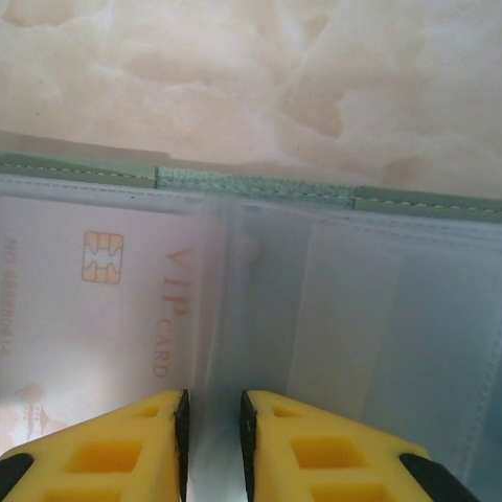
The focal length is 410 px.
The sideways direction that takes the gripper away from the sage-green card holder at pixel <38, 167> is right.
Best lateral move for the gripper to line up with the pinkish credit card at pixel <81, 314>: left.
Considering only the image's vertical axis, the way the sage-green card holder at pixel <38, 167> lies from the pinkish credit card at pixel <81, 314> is up.
